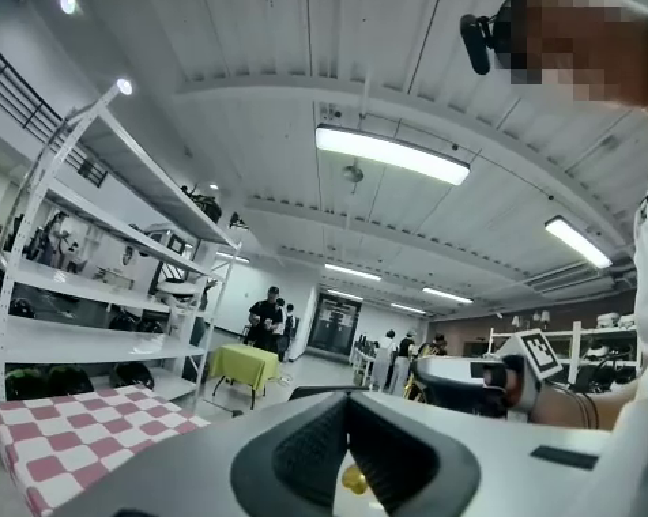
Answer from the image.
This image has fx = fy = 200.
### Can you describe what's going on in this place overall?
This is a large indoor workspace with a white ribbed ceiling, bright rectangular lights and tall white shelving on the left. Several people are standing in the background, while a dark gripper reaches over a pale surface in the foreground. A person's arm is also visible on the right, near a device with a black-and-white square marker.

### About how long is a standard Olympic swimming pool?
50 metres.

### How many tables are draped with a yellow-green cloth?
Just one.

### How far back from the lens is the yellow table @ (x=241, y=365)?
~2.20 meters

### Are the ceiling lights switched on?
Yes, the ceiling lights are glowing brightly.

